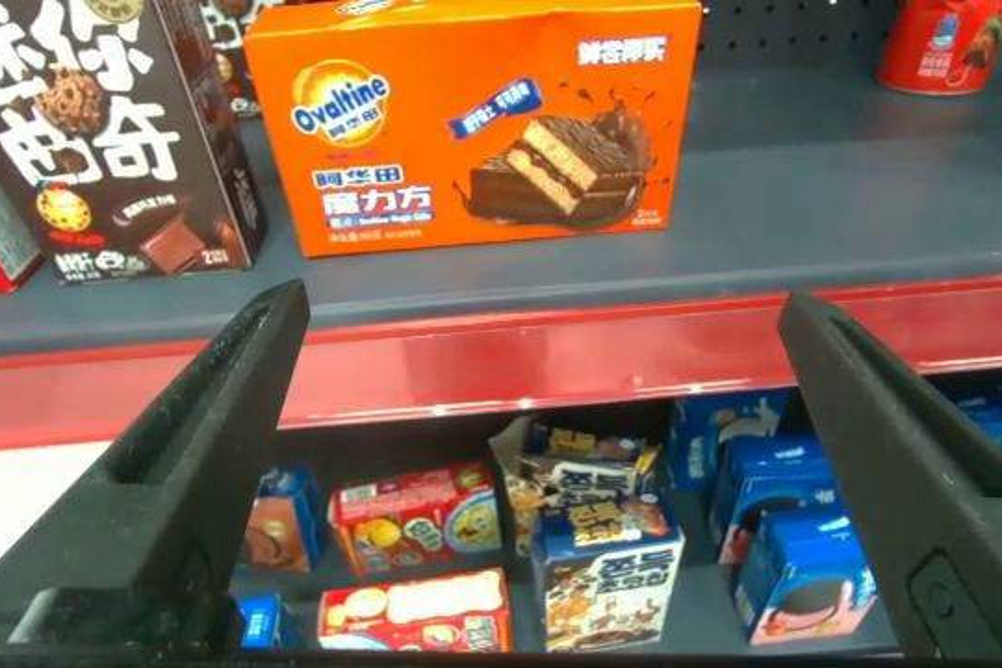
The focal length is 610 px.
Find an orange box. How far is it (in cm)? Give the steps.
Pixel: (477, 117)
Edge pixels: (270, 133), (685, 100)
Apparent span = sqrt((685 - 270)**2 + (133 - 100)**2) = 416 px
Actual span ~ 17.2 cm
Distance from the camera = focal length * actual span / apparent span = 610 * 17.2 / 416 = 25.2 cm
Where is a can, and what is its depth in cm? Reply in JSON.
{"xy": [947, 36], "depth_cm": 38.8}
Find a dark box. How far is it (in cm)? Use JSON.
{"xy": [80, 84], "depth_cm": 22.7}
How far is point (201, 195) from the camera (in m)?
0.260
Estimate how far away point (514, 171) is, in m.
0.264
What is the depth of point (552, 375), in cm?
25.6
